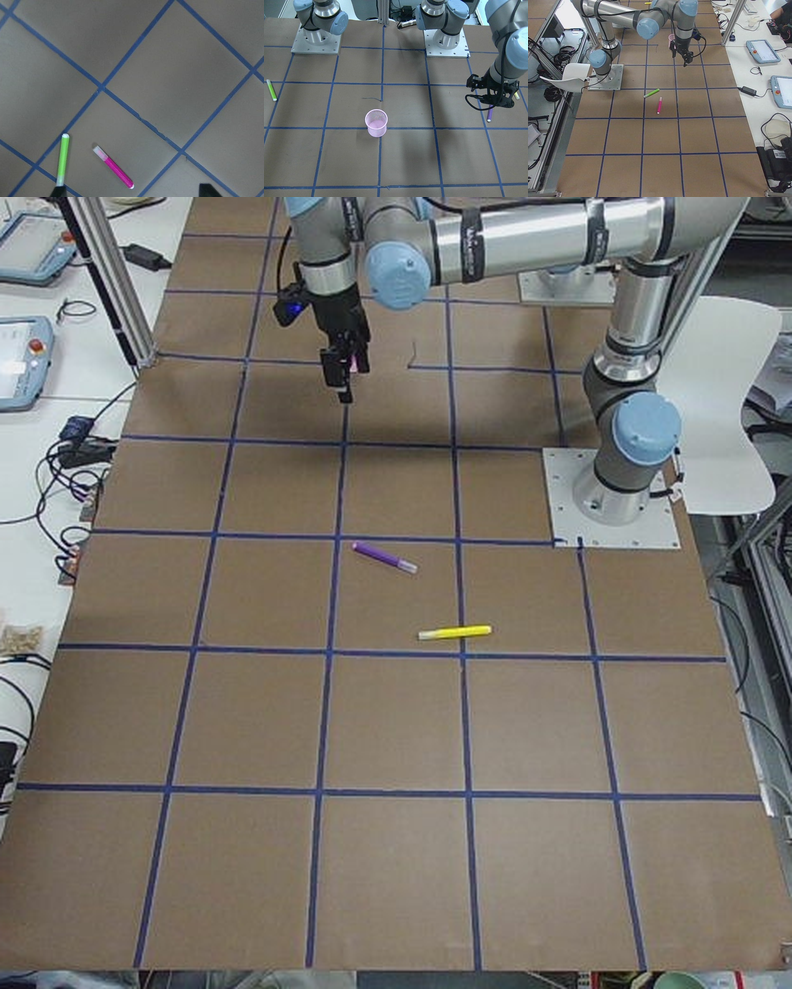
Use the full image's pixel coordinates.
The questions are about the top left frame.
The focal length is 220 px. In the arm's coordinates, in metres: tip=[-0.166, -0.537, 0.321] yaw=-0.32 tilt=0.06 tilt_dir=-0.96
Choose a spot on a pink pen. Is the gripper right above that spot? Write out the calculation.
Pink pen: at (113, 166)
Going straight down, the gripper lands at: (114, 116)
Error right in the picture ≈ -0.004 m
Error up in the picture ≈ -0.117 m
Picture right, in the arm's axes = (cos(yaw), sin(yaw)) = (cos(-0.32), sin(-0.32)) = (0.949, -0.315)
Picture up, in the arm's axes = (-sin(yaw), cos(yaw)) = (0.315, 0.949)
Move = error right × picture right + error up × picture up = -0.004 × (0.949, -0.315) + (-0.117) × (0.315, 0.949) = (-0.041, -0.110) m
Target = tip + move = (-0.166, -0.537) + (-0.041, -0.110) = (-0.207, -0.647) m
Distance to move = √((-0.041)² + (-0.110)²) = 0.117 m
Lined up (within 0.02 m)? 0.117 ≥ 0.02, so no
